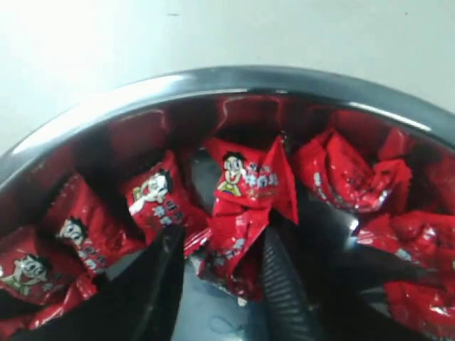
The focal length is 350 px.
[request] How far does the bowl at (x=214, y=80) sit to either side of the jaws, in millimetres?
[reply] 3 to the left
